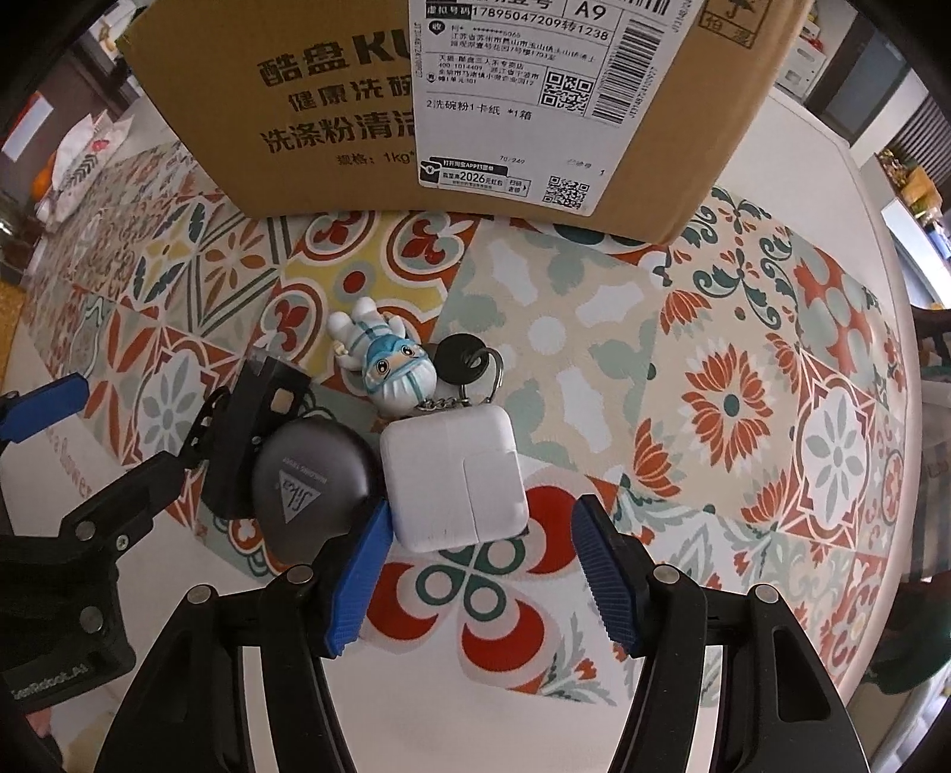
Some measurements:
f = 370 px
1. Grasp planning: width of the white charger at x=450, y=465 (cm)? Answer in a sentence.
To fit around the white charger at x=450, y=465, the fingers should spread 4 centimetres.
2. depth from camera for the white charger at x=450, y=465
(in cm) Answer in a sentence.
Looking through the camera, the white charger at x=450, y=465 is about 11 centimetres away.
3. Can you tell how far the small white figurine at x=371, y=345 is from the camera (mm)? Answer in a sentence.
The small white figurine at x=371, y=345 sits 125 millimetres from the camera.
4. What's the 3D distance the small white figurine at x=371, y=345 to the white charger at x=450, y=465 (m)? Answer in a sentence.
In the real scene, the small white figurine at x=371, y=345 and the white charger at x=450, y=465 are separated by 0.05 metres, point to point.
